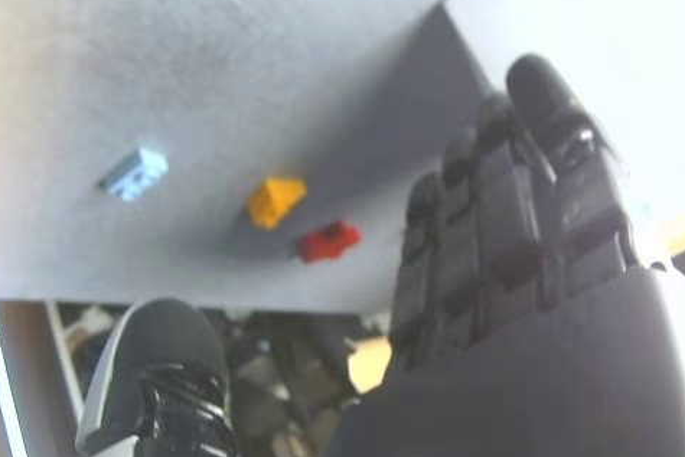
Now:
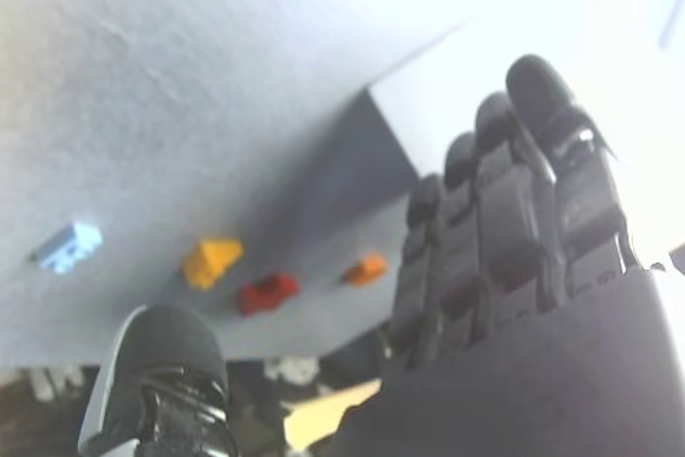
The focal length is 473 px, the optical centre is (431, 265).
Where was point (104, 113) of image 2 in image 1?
[166, 18]
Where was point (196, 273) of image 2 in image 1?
[261, 211]
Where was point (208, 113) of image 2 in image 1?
[273, 24]
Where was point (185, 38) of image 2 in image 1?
out of view
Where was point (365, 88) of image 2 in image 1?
[440, 1]
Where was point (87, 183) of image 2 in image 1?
[151, 103]
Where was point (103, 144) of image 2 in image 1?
[165, 57]
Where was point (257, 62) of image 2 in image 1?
out of view
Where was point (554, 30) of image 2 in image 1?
out of view
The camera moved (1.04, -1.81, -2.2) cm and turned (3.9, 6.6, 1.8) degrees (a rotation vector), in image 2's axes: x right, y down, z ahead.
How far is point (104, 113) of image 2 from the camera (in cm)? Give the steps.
Same point in image 1: (166, 18)
Lens distortion: small
Corrected for the turn = (166, 18) rotated by (-3.9, -6.6, -1.8) degrees = (92, 50)
Shift in y = 50 - 113 = -63 px
Pixels from centre = 50 - 265 = -215 px
Depth = (focal length × move down - pixels from centre × move ahead) / shift = (473 × (-1.81) - (-215) × (-2.2)) / (-63) = (-856.13 - 473) / (-63) = -1329.13 / (-63) = 21.1 cm
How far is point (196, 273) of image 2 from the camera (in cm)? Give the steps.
Same point in image 1: (261, 211)
Lens distortion: small
Corrected for the turn = (261, 211) rotated by (-3.9, -6.6, -1.8) degrees = (196, 248)
Shift in y = 248 - 273 = -25 px
Pixels from centre = 248 - 265 = -17 px
Depth = (focal length × move down - pixels from centre × move ahead) / shift = (473 × (-1.81) - (-17) × (-2.2)) / (-25) = (-856.13 - 37.4) / (-25) = -893.53 / (-25) = 35.7 cm
